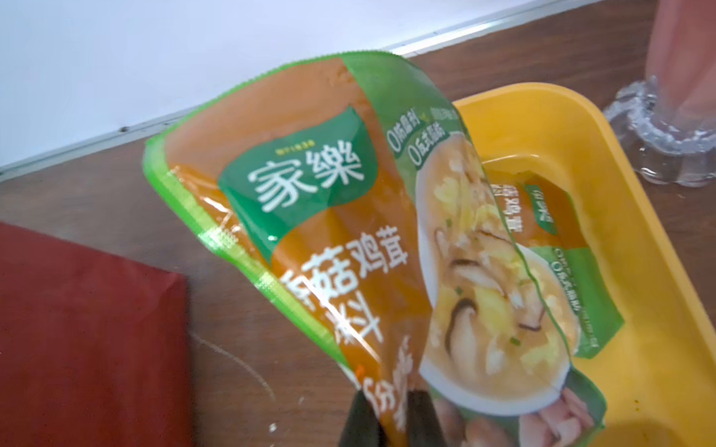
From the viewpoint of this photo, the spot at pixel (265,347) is 29.5 centimetres away.
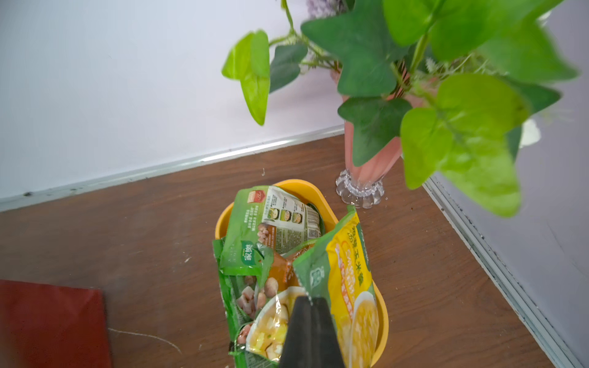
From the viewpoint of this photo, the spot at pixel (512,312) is 29.9 centimetres away.
